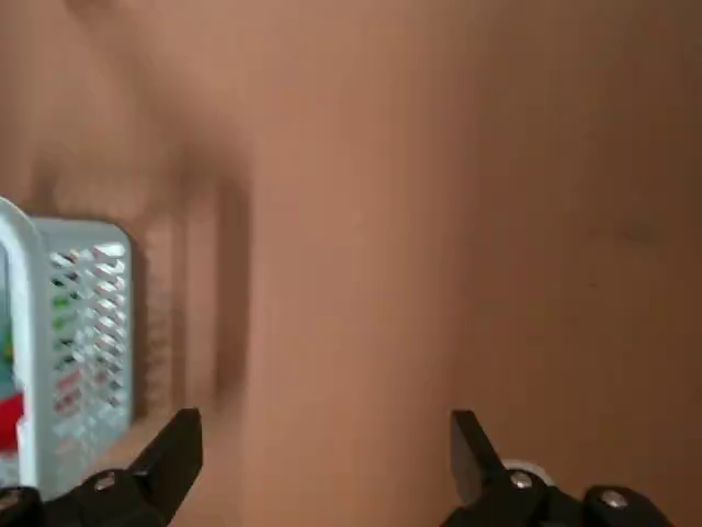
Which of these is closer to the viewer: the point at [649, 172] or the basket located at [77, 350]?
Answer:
Looks like the basket located at [77, 350].
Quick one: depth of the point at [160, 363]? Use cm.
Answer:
That's 50 centimetres.
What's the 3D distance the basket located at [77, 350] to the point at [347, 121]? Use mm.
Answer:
Around 332 millimetres, point to point.
